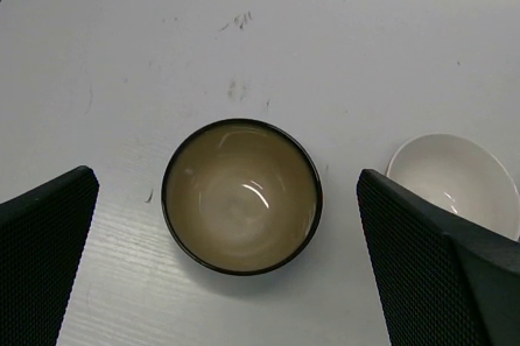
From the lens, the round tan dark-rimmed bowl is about 398 mm away.
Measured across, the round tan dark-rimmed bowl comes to 122 mm.
